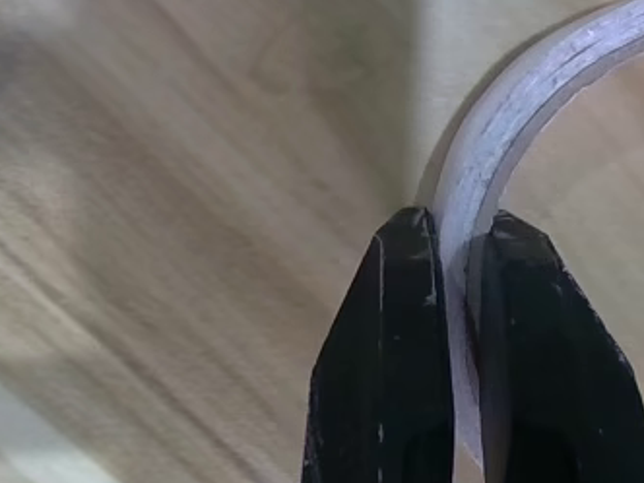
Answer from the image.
Input: Find the distance between pixel column 109, row 452 and the camera.
Output: 0.117 metres
Input: Camera distance of pixel column 586, row 235?
Output: 0.117 metres
Input: Report the depth value at pixel column 128, row 328.
Output: 0.112 metres
Input: Distance of pixel column 573, row 72 from the lens?
Output: 0.103 metres
Input: dist pixel column 109, row 452 to pixel column 4, row 309?
Output: 0.026 metres
